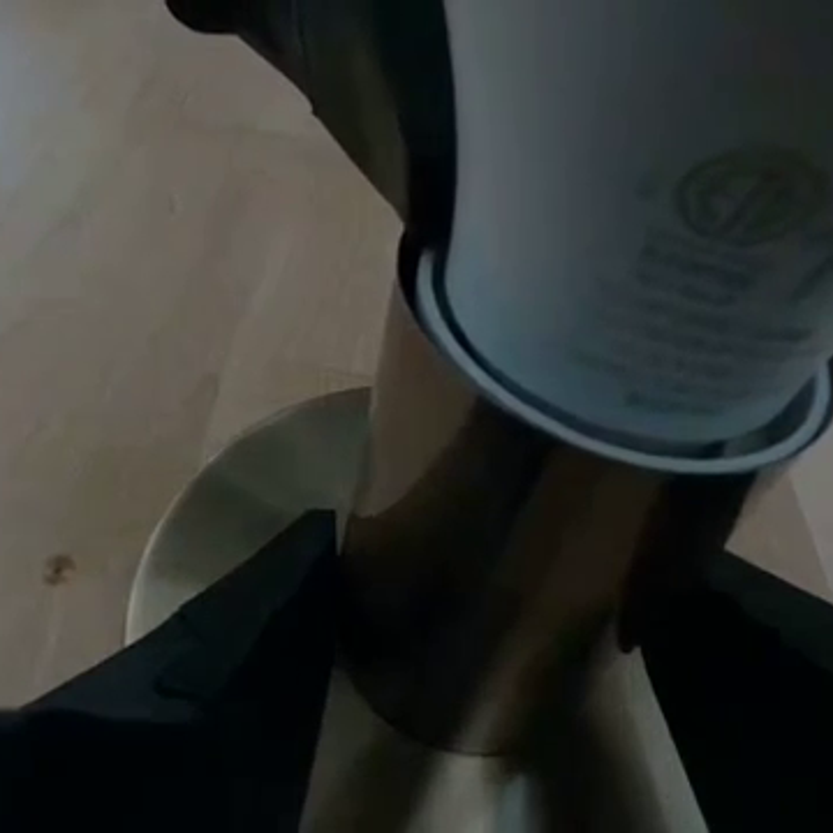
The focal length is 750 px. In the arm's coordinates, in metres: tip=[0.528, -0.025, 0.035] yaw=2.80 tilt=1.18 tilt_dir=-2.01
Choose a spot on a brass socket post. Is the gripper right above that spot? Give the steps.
Brass socket post: at (505, 577)
Going straight down, the gripper lands at: (430, 671)
Gap right in the image ≈ -0.006 m (as if seen from straight overhead; perspective puts the point's pixel right of the landing spot)
Gap up in the image ≈ -0.021 m (as if seen from straight overhead; perspective puts the point's pixel above the landing spot)
Image right, in the arm's axes = (cos(yaw), sin(yaw)) = (cos(2.80), sin(2.80)) = (-0.942, 0.335)
Image up, in the arm's axes = (-sin(yaw), cos(yaw)) = (-0.335, -0.942)
Move = gap right × image right + gap up × image up = -0.006 × (-0.942, 0.335) + (-0.021) × (-0.335, -0.942) = (0.013, 0.018) m
Target = tip + move = (0.528, -0.025) + (0.013, 0.018) = (0.541, -0.007) m
Length of the move = √(0.013² + 0.018²) = 0.022 m
Lined up (within 0.02 m)? 0.022 ≥ 0.02, so no
